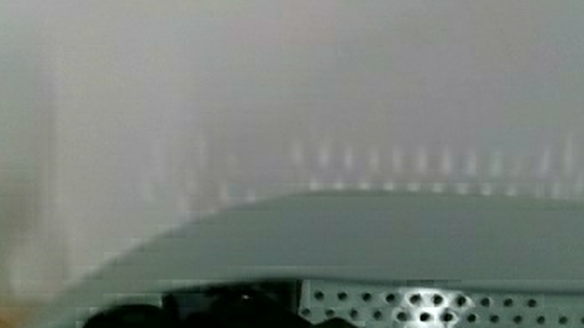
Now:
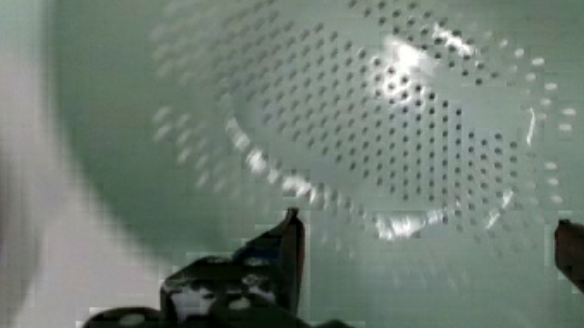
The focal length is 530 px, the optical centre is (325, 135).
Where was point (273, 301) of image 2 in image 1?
on the gripper
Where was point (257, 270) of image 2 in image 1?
on the gripper
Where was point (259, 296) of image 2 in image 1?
on the gripper
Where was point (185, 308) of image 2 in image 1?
on the gripper
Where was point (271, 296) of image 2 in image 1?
on the gripper
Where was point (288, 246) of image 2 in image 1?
on the gripper
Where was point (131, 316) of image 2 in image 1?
on the gripper
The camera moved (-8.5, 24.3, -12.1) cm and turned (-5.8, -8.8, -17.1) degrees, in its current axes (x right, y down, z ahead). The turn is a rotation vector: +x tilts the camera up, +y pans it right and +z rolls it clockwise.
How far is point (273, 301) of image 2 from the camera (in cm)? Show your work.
Match in image 1: it moves with the camera, so can't triangulate
Depth ≈ 10.5 cm
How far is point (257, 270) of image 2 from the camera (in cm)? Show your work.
Match in image 1: it moves with the camera, so can't triangulate
Depth ≈ 11.8 cm
